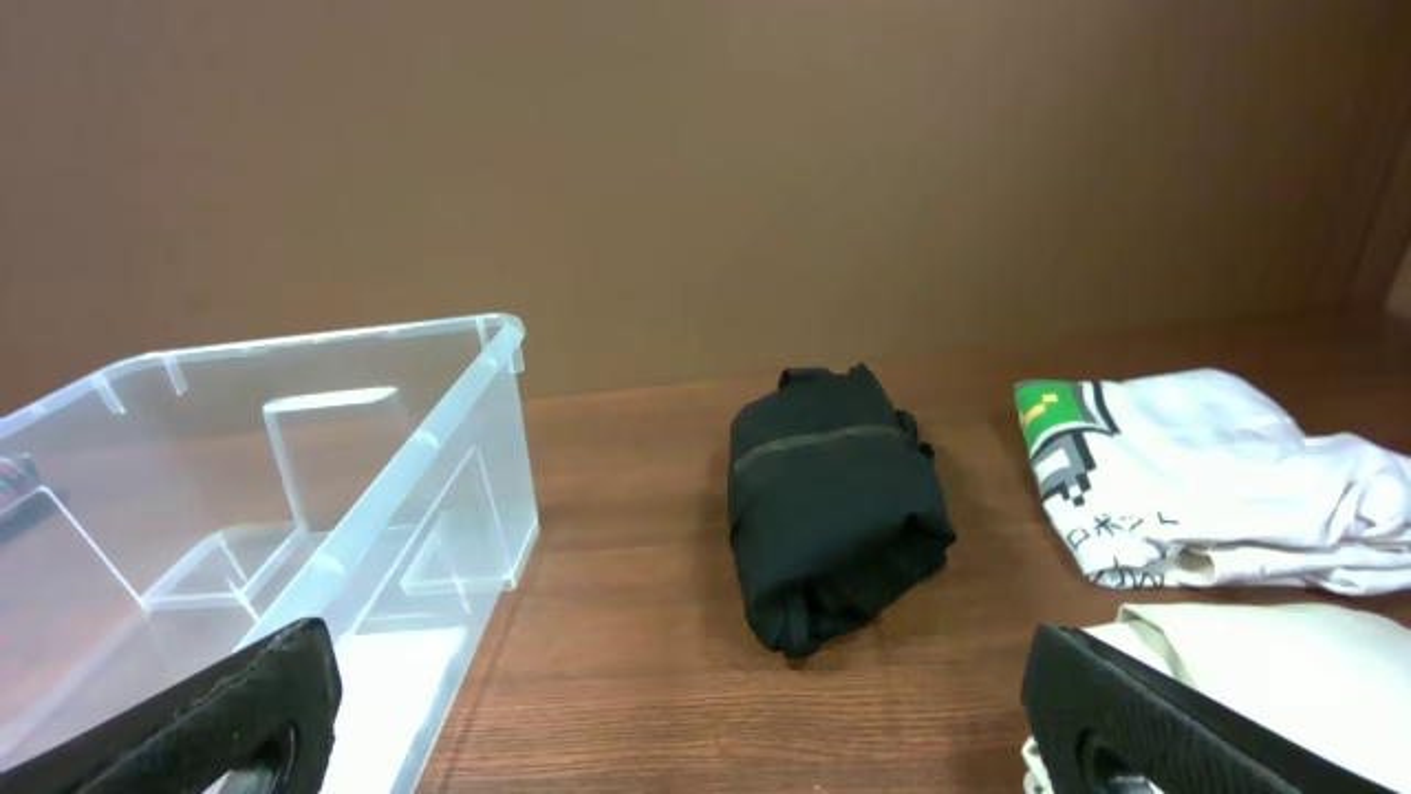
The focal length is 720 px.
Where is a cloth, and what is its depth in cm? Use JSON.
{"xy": [841, 526], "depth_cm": 32.0}
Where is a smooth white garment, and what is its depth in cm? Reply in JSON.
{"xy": [1306, 662], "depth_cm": 22.5}
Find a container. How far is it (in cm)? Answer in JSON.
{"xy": [281, 481], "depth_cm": 47.6}
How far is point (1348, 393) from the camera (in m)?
0.479
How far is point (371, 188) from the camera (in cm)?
56.8
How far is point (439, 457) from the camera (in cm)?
30.1
